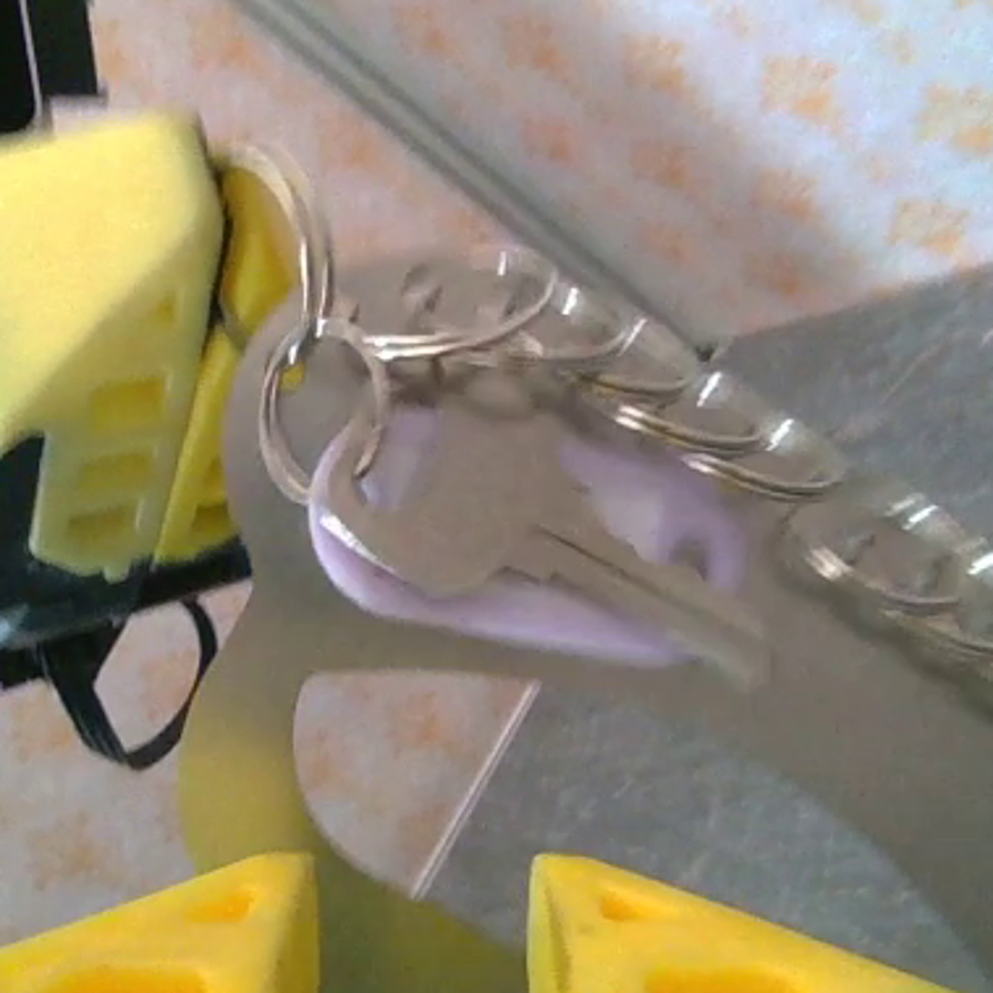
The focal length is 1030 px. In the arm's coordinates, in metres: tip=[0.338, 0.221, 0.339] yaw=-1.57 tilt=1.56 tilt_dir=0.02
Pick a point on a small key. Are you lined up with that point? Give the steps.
Small key: pixel (493, 504)
Going straight down, the gripper lands at: (513, 950)
Offset right in the picture ≈ 0.026 m
Offset up in the picture ≈ 0.022 m
Picture right, in the arm's axes = (cos(yaw), sin(yaw)) = (cos(-1.57), sin(-1.57)) = (0.001, -1.000)
Picture up, in the arm's axes = (-sin(yaw), cos(yaw)) = (1.000, 0.001)
Move = offset right × picture right + offset up × picture up = 0.026 × (0.001, -1.000) + 0.022 × (1.000, 0.001) = (0.022, -0.026) m
New position = tip + move = (0.338, 0.221) + (0.022, -0.026) = (0.360, 0.195) m
Length of the move = √(0.022² + (-0.026)²) = 0.034 m
Lined up (within 0.02 m)? 0.034 ≥ 0.02, so no
